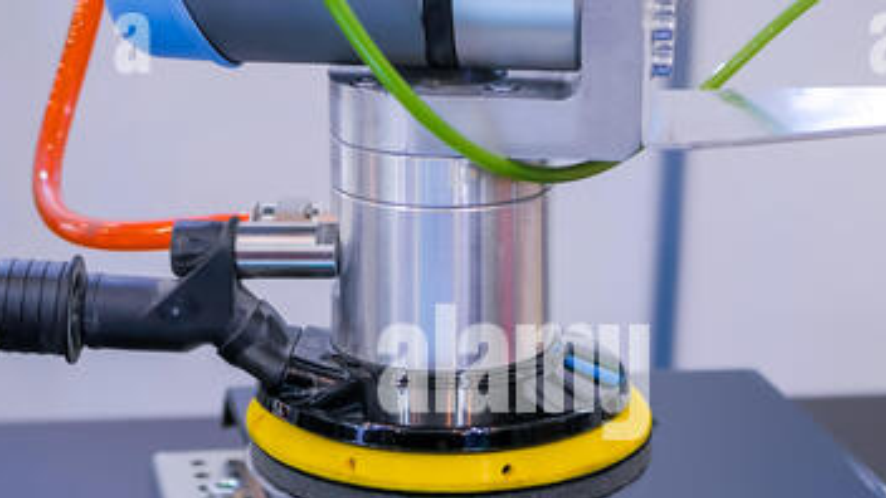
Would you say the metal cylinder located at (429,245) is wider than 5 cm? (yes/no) Yes
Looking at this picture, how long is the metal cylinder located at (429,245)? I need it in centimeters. 11.7 cm
